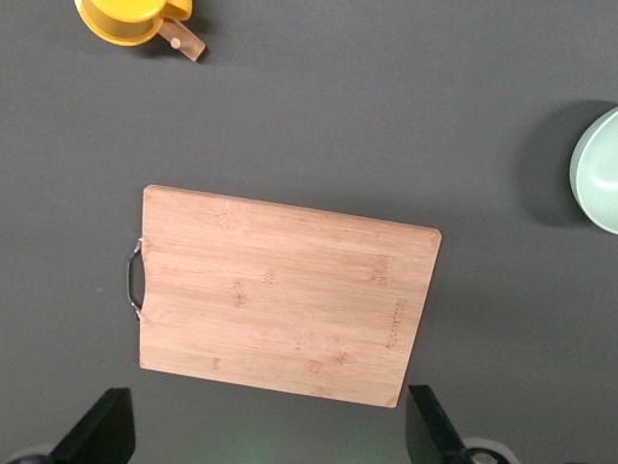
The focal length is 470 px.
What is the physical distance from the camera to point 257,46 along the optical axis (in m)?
0.470

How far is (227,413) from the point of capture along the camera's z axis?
2.026 feet

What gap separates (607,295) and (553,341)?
0.265ft

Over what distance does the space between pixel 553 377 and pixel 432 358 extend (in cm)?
15.4

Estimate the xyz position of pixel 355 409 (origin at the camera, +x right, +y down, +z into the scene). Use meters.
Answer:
(0.061, 0.231, 0.607)

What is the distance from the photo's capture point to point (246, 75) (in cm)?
47.9

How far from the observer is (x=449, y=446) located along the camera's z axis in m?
0.114

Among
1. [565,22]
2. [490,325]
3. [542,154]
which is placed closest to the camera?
[565,22]

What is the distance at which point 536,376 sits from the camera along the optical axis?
22.89 inches

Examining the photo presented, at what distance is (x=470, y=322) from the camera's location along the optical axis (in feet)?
1.837

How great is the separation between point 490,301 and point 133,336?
440 mm

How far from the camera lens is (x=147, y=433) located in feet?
2.079

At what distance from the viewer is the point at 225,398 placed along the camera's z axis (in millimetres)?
610

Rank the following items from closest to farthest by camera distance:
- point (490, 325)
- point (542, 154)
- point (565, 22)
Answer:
point (565, 22)
point (542, 154)
point (490, 325)

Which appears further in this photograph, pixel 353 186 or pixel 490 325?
pixel 490 325

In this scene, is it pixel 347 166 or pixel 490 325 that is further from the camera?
pixel 490 325

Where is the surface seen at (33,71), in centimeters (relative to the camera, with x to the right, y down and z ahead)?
(-29.0, -16.8, 48.4)

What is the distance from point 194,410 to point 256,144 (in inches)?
14.37

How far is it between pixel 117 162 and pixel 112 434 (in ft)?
1.419

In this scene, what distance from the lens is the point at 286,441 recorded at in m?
0.629

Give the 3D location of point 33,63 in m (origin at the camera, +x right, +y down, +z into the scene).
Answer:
(-0.288, -0.176, 0.482)

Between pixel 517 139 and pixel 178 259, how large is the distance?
39.1 centimetres
